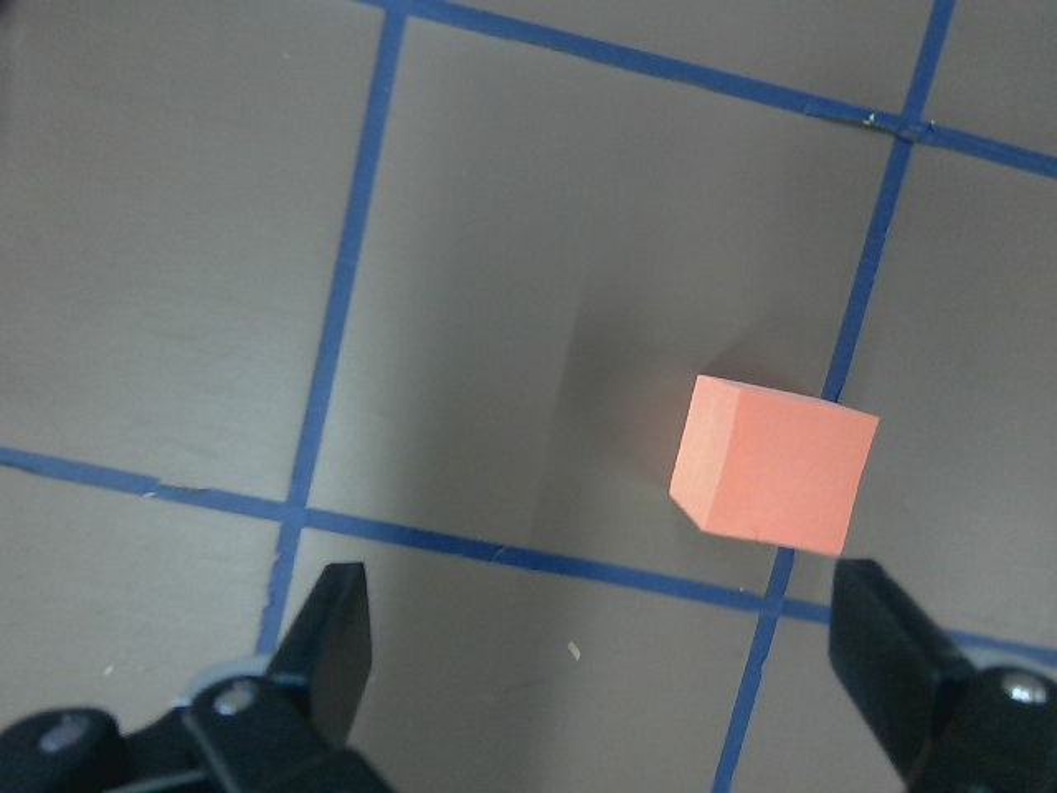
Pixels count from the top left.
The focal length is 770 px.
the orange block width (centimetres) = 8.2
the orange block distance to camera (centimetres) = 32.4
